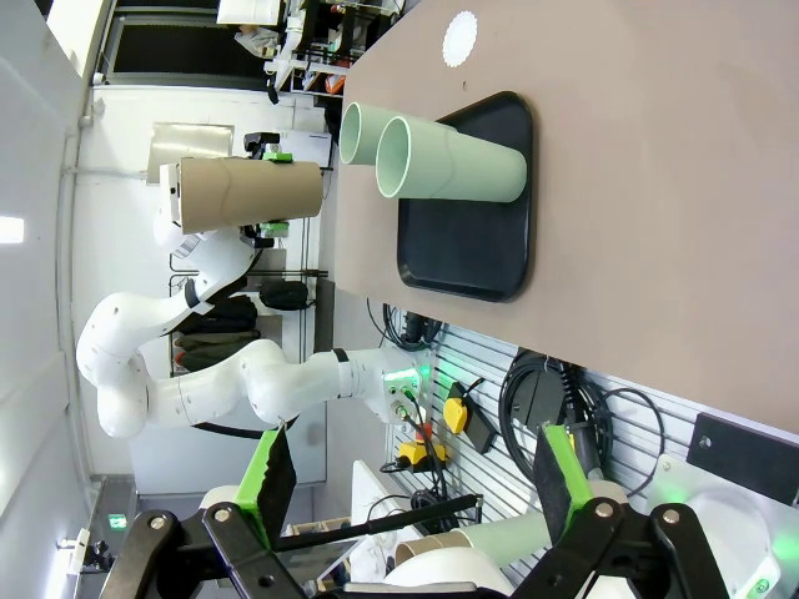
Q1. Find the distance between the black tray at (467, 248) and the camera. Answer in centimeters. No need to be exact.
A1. It's about 61 cm away.

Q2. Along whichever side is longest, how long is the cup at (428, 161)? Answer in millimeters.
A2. around 172 mm

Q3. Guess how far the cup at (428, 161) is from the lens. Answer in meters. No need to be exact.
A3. About 0.43 m from the camera.

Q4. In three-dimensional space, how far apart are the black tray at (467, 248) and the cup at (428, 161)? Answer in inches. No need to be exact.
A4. Estimated: 8 in.

